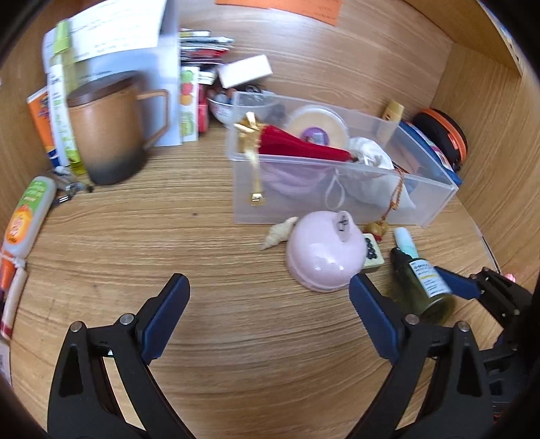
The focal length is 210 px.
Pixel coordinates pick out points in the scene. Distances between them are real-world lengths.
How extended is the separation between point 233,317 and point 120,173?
190 millimetres

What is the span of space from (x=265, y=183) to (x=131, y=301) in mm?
133

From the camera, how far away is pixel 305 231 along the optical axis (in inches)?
5.68

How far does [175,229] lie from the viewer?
168 mm

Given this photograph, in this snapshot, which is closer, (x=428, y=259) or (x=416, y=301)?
(x=416, y=301)

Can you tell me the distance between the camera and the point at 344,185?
0.157 metres

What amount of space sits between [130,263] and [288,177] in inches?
5.58

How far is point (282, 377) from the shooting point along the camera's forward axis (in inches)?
4.13

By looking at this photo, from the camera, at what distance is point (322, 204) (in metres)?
0.173

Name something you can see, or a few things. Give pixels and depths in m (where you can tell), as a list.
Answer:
- pink domed case (319, 252): 0.131 m
- clear plastic bin (435, 203)

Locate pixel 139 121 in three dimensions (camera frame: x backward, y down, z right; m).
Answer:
(-0.176, -0.106, -0.142)

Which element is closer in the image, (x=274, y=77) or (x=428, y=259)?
(x=428, y=259)

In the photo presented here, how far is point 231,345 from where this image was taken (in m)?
0.115

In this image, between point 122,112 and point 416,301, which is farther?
point 122,112

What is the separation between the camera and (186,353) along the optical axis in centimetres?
10.5

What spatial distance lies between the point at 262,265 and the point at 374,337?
0.103 m

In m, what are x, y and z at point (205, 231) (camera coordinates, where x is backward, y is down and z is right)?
(-0.172, 0.012, -0.055)

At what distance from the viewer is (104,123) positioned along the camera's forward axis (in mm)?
133
